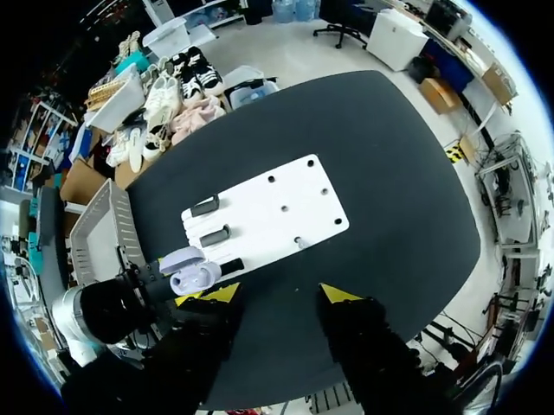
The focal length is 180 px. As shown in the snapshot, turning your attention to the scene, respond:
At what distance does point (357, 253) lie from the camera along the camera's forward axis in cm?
32.2

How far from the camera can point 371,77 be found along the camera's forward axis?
0.373 metres

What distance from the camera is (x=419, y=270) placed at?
1.018 feet

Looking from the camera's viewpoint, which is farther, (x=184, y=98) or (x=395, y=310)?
(x=184, y=98)

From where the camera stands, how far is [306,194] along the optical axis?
1.088 ft

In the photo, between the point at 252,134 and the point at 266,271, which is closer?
the point at 266,271

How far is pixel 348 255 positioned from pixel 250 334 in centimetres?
25.1

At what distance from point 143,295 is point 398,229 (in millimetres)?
443

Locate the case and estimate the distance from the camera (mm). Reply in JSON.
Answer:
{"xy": [196, 275], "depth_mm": 145}

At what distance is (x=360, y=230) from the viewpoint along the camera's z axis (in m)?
0.327

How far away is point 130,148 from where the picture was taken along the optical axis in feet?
2.011

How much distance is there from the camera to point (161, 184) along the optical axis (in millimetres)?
363

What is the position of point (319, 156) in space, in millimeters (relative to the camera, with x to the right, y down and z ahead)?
(78, -121, 348)

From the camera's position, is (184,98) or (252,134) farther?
(184,98)

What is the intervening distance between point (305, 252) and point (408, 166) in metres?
0.310

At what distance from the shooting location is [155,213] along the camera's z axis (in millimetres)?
355

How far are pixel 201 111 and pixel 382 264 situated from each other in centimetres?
76.3

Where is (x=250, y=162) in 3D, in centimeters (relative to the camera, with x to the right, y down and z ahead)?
(-6.1, -10.9, 35.4)
